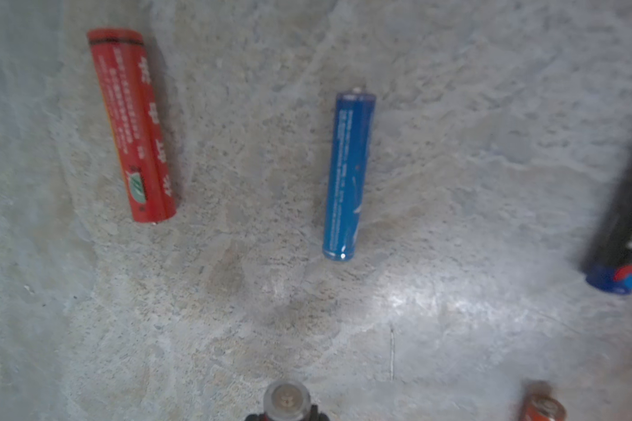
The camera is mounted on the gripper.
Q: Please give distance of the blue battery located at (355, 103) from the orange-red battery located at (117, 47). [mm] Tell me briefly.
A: About 61 mm, straight-line.
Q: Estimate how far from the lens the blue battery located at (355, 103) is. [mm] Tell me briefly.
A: Estimated at 73 mm.
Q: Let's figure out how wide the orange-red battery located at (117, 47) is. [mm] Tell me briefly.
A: Approximately 13 mm.
